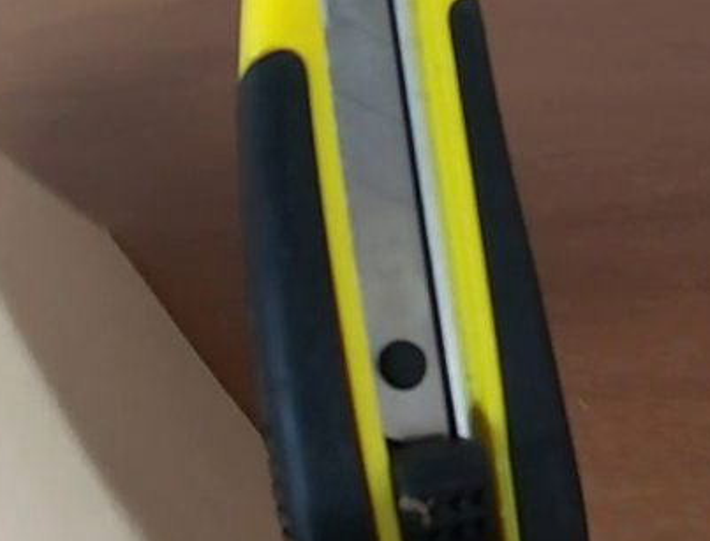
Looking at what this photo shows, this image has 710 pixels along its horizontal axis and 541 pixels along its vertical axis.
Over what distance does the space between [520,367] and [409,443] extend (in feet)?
0.047

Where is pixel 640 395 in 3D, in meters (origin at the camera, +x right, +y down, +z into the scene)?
(0.110, 0.050, 0.273)

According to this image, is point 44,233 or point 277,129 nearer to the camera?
point 277,129

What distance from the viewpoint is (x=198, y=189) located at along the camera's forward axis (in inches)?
14.58

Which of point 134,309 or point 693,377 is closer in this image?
point 693,377

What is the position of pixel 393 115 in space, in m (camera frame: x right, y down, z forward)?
(0.004, -0.017, 0.081)

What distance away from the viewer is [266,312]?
74mm

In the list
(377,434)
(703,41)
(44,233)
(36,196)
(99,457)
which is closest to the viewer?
(377,434)

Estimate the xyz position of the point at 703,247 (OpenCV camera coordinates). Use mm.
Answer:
(144, -8, 284)

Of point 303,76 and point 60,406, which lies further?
point 60,406

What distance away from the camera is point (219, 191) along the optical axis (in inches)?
14.41

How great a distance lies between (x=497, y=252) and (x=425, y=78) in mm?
21

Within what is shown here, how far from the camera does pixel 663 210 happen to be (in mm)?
295

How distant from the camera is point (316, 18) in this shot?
79 mm

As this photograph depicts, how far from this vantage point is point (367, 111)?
80 mm

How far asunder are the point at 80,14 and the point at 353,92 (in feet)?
1.461

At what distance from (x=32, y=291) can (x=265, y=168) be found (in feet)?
0.494

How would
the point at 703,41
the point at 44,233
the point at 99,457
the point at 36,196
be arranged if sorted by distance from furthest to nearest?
the point at 703,41
the point at 36,196
the point at 44,233
the point at 99,457

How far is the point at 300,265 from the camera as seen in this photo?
0.074m

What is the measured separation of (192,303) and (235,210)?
0.163 feet

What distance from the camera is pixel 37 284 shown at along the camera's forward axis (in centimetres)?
20.8

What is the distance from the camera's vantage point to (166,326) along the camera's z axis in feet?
1.070
